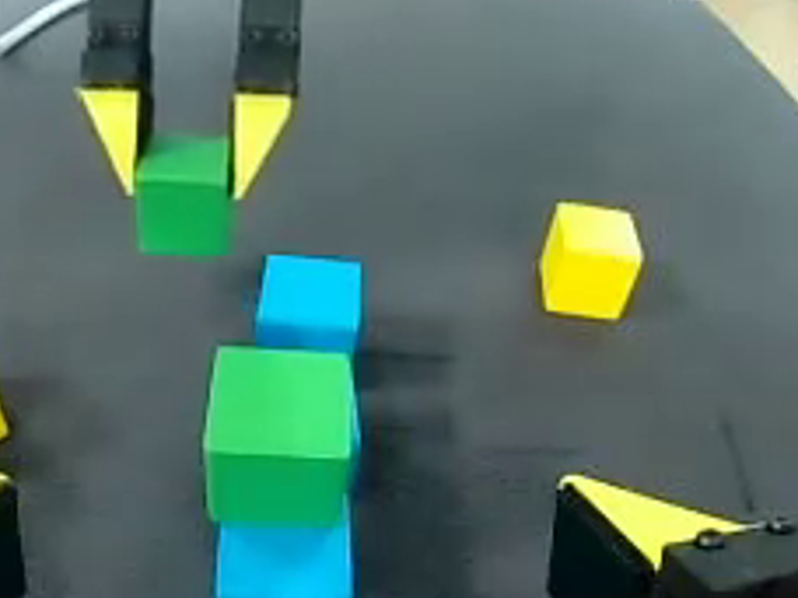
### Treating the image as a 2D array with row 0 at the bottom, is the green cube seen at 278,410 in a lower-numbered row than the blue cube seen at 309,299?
yes

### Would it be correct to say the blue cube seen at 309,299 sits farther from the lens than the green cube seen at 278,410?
yes

